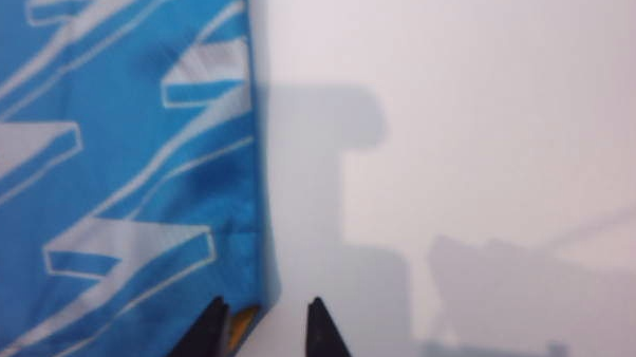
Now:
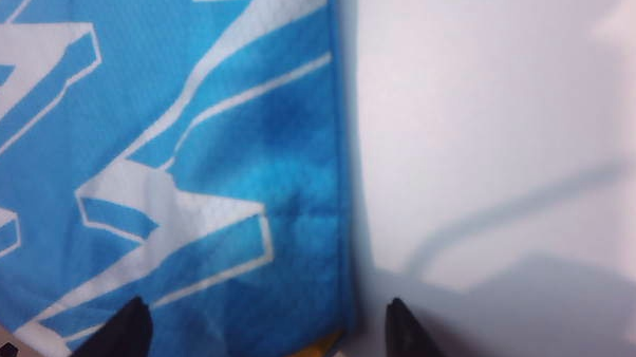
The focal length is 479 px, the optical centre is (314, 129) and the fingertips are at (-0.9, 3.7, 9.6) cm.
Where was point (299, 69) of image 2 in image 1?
[235, 144]
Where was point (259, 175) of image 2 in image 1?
[206, 209]
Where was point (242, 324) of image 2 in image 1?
[191, 308]
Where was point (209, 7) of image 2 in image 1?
[176, 111]
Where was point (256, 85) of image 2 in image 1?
[209, 153]
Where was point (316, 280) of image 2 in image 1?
[242, 272]
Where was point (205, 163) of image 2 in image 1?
[169, 204]
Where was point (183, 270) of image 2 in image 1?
[149, 278]
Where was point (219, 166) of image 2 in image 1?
[180, 204]
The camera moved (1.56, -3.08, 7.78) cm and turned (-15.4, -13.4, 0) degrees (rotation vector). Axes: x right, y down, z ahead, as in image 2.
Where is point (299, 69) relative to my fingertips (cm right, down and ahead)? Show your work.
Match in image 1: (235, 144)
Lens distortion: small
With the camera's turn undone = (235, 144) rotated by (15.4, 13.4, 0) degrees = (348, 13)
Shift in y = 13 - 69 = -56 px
Pixels from centre = 13 - 129 = -116 px
Depth = (focal length * move down - pixels from centre * move ahead) / shift = (479 * (-3.08) - (-116) * 7.78) / (-56) = (-1475.32 - (-902.48)) / (-56) = -572.84 / (-56) = 10.2 cm
Right of the camera = (x - centre x) * depth / focal length = (299 - 314) * 10.2 / 479 = -0.3 cm
Down from the camera = (y - centre y) * depth / focal length = (69 - 129) * 10.2 / 479 = -1.3 cm
From the fingertips = (right, down, depth) - fingertips = (-0.3, -1.3, 10.2) - (-0.9, 3.7, 9.6) = (0.6, -5.0, 0.6) cm
Between the fingers? no
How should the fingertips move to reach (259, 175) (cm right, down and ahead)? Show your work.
Match in image 1: (206, 209)
Lens distortion: small
With the camera's turn undone = (206, 209) rotated by (15.4, 13.4, 0) degrees = (321, 78)
Shift in y = 78 - 175 = -97 px
Pixels from centre = 78 - 129 = -51 px
Depth = (focal length * move down - pixels from centre * move ahead) / shift = (479 * (-3.08) - (-51) * 7.78) / (-97) = (-1475.32 - (-396.78)) / (-97) = -1078.54 / (-97) = 11.1 cm
Right of the camera = (x - centre x) * depth / focal length = (259 - 314) * 11.1 / 479 = -1.3 cm
Down from the camera = (y - centre y) * depth / focal length = (175 - 129) * 11.1 / 479 = 1.1 cm
From the fingertips = (right, down, depth) - fingertips = (-1.3, 1.1, 11.1) - (-0.9, 3.7, 9.6) = (-0.4, -2.6, 1.5) cm
Between the fingers? no
